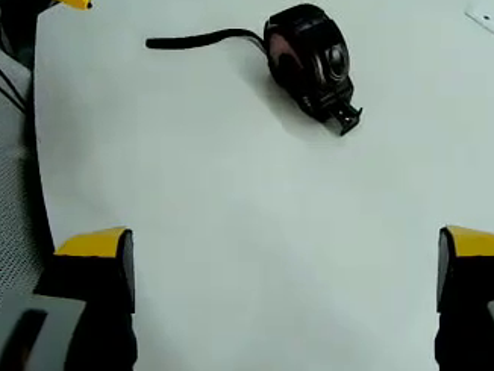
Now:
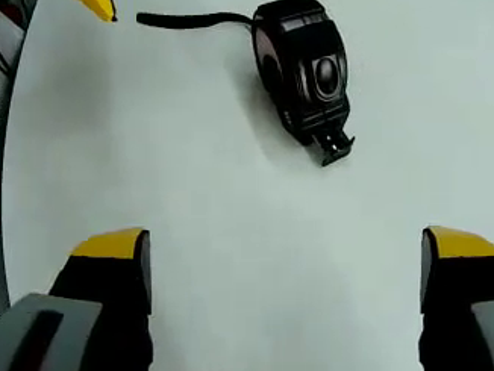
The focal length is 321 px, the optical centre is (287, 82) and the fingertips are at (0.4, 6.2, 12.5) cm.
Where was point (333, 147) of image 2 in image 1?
[346, 119]
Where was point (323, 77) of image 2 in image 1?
[335, 62]
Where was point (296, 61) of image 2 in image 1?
[312, 53]
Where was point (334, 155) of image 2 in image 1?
[347, 125]
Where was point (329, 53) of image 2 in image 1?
[335, 43]
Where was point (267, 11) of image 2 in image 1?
[280, 19]
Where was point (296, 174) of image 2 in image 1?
[321, 146]
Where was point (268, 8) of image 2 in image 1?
[280, 16]
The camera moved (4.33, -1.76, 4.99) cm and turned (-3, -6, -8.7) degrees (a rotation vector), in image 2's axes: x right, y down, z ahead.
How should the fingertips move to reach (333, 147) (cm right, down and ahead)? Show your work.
In image 1: (346, 119)
Lens distortion: small
Corrected for the turn = (346, 119) rotated by (3, 6, 8.7) degrees = (376, 114)
Disparity in x = 376 - 333 = 43 px
Pixels from centre = 376 - 287 = 89 px
Depth = (focal length × move right - pixels from centre × move ahead) / disparity = (321 × 4.33 - 89 × 4.99) / 43 = (1389.93 - 444.11) / 43 = 945.82 / 43 = 22.0 cm
Right of the camera ≈ 3.2 cm
Down from the camera ≈ 4.6 cm
Offset = (right, down, depth) - fingertips = (3.2, 4.6, 22.0) - (0.4, 6.2, 12.5) = (2.8, -1.6, 9.5) cm
Between the fingers? no
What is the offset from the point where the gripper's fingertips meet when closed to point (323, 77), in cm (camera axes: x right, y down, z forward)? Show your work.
In image 1: (335, 62)
Lens distortion: small
Corrected for the turn = (335, 62) rotated by (3, 6, 8.7) degrees = (374, 55)
Disparity in x = 374 - 323 = 51 px
Pixels from centre = 374 - 287 = 87 px
Depth = (focal length × move right - pixels from centre × move ahead) / disparity = (321 × 4.33 - 87 × 4.99) / 51 = (1389.93 - 434.13) / 51 = 955.8 / 51 = 18.7 cm
Right of the camera = (x - centre x) × depth / focal length = (323 - 287) × 18.7 / 321 = 2.1 cm
Down from the camera = (y - centre y) × depth / focal length = (77 - 82) × 18.7 / 321 = -0.3 cm
Offset = (right, down, depth) - fingertips = (2.1, -0.3, 18.7) - (0.4, 6.2, 12.5) = (1.7, -6.5, 6.2) cm
Between the fingers? no
